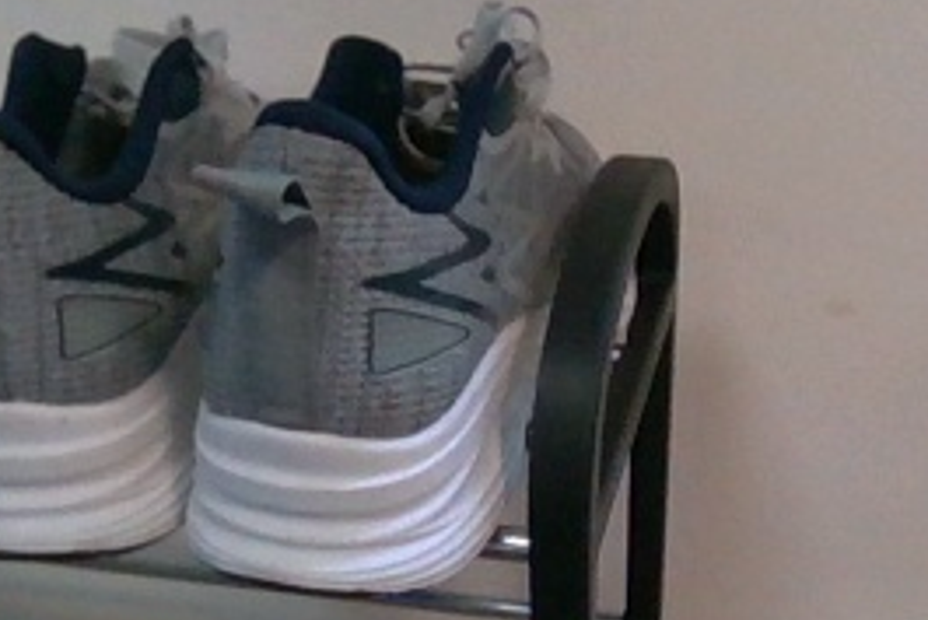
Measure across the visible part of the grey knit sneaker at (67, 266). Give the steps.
Actual size ≈ 13.8 cm
Opposite edges: (47, 42), (94, 547)
Size in the image = √((94 - 47)² + (547 - 42)²) = 507 px
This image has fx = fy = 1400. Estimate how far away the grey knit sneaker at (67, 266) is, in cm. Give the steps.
Distance = focal length · actual size / size in the image = 1400 · 13.8 / 507 = 38.1 cm
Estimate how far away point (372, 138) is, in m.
0.322
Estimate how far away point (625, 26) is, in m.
0.510
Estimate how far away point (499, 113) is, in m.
0.343
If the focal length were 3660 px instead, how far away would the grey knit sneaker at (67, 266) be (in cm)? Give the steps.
Distance = focal length · actual size / size in the image = 3660 · 13.8 / 507 = 99.6 cm
